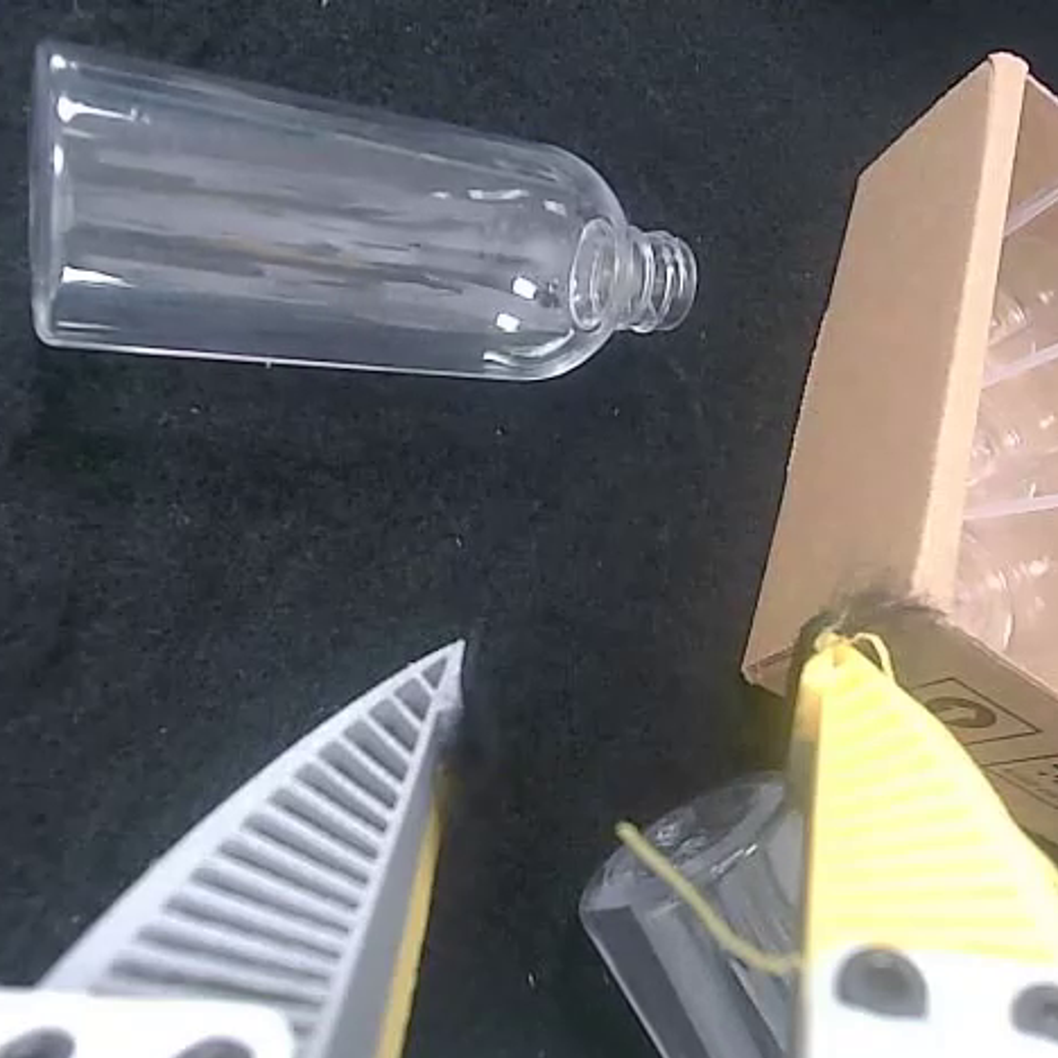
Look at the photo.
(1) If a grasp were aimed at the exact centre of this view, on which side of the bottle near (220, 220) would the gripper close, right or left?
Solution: right
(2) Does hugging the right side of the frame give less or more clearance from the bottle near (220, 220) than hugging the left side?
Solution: more
